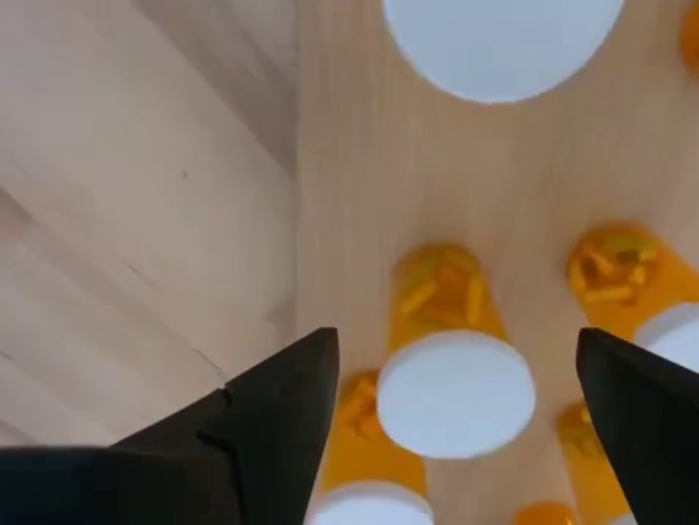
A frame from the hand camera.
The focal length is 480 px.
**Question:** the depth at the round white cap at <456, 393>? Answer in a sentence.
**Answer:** The range from the camera to the round white cap at <456, 393> is 13.2 cm.

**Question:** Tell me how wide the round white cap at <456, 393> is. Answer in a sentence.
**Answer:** The real-world width of the round white cap at <456, 393> is close to 4.4 cm.

